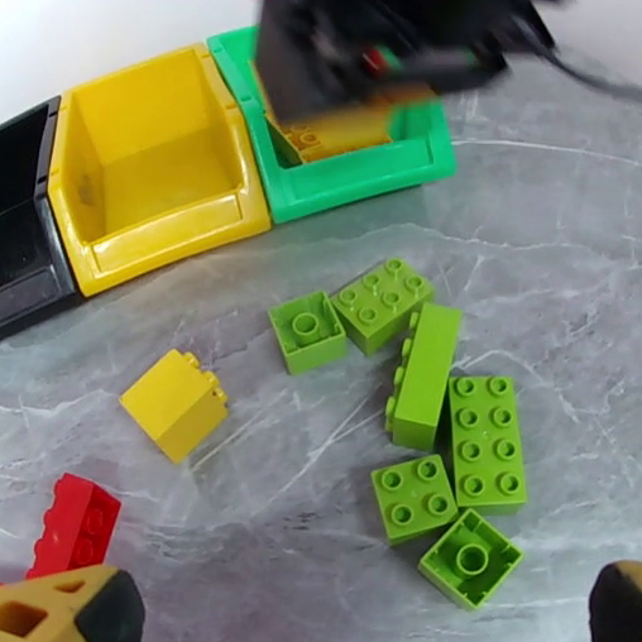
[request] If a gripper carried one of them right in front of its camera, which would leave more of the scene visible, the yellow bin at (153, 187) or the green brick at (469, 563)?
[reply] The green brick.
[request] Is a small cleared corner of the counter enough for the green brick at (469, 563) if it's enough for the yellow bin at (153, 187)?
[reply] Yes.
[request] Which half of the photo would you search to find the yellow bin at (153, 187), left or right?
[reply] Left.
